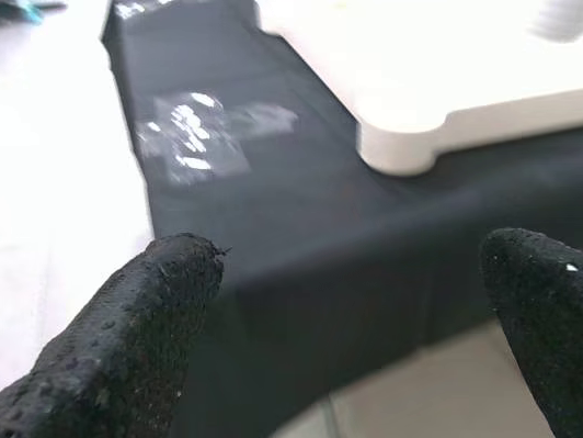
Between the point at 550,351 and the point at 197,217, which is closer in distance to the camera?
the point at 550,351

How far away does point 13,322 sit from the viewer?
40.65 inches

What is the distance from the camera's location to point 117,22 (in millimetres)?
638

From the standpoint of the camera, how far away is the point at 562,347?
0.071 meters

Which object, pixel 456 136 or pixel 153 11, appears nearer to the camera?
pixel 456 136

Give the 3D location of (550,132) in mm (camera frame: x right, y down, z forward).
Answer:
(197, -66, 329)

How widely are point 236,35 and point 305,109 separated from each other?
0.724ft

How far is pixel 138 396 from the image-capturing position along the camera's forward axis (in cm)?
6.7

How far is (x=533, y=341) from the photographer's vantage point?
0.080m

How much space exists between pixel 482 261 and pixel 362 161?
8.33 inches

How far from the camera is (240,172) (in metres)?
0.297

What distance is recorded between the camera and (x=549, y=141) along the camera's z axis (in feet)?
1.081

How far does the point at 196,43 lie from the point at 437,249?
0.384 metres

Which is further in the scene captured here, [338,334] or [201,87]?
[201,87]

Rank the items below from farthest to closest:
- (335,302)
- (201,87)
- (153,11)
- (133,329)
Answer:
1. (153,11)
2. (201,87)
3. (335,302)
4. (133,329)

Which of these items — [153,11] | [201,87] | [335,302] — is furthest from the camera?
[153,11]

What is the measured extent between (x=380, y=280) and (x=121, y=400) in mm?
213

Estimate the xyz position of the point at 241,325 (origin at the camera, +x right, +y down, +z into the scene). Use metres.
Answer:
(-0.026, 0.055, 0.234)

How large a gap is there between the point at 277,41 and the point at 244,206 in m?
0.318

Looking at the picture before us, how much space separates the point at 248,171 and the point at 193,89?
0.149m

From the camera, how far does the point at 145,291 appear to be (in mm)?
73

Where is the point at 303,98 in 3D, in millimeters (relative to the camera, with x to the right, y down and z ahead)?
(10, -106, 392)

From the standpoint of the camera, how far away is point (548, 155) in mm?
314
